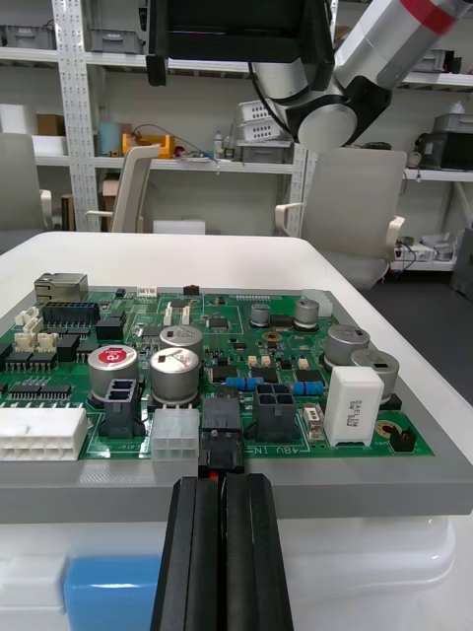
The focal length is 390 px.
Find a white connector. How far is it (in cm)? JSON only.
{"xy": [19, 432], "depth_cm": 11.2}
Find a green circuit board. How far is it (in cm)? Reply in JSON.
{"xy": [236, 312], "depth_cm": 22.2}
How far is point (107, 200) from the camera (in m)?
2.677
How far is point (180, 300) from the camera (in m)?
0.231
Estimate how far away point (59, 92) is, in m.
2.683
